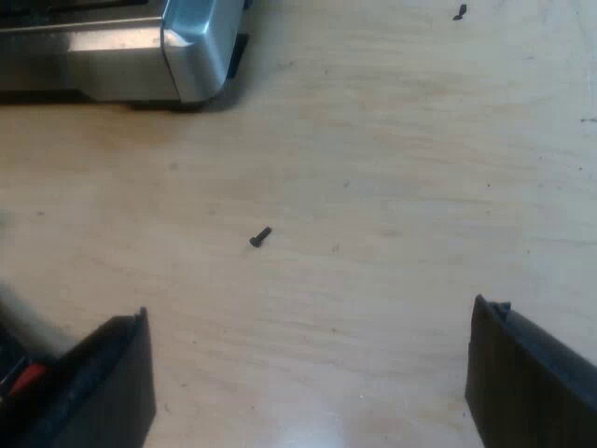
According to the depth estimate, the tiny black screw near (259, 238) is 31.3cm from the camera.
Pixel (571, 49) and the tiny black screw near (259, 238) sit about 20.6cm from each other.
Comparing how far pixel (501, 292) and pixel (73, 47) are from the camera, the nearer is pixel (501, 292).
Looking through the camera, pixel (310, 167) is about 32.9cm away.
